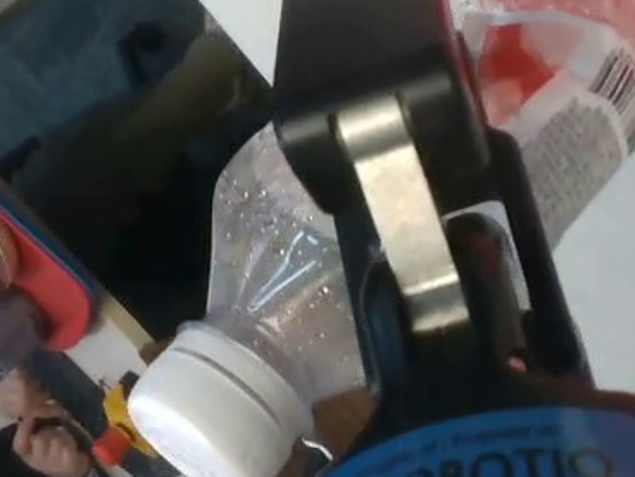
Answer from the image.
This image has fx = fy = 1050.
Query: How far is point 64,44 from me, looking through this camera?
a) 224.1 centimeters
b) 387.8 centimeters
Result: a)
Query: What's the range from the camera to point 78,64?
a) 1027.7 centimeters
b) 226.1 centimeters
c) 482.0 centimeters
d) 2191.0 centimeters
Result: b)
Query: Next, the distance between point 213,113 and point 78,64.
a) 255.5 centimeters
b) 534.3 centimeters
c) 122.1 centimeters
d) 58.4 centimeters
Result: d)
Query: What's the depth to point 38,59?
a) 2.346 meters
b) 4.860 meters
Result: a)
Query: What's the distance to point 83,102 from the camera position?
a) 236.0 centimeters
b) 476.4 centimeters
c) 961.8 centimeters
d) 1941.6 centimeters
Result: a)
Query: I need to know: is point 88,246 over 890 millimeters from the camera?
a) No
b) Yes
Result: b)
